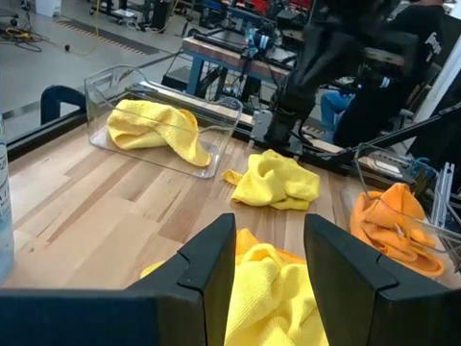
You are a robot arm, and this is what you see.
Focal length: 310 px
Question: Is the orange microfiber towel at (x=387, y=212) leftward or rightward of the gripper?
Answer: Right.

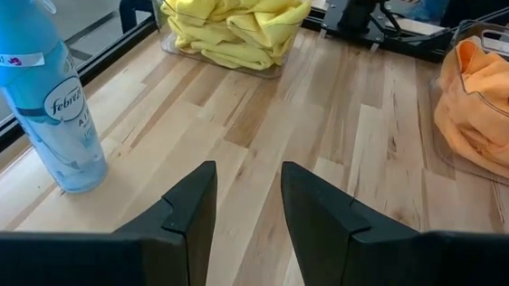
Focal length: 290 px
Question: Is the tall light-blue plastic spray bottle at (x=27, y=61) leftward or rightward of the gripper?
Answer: Left.

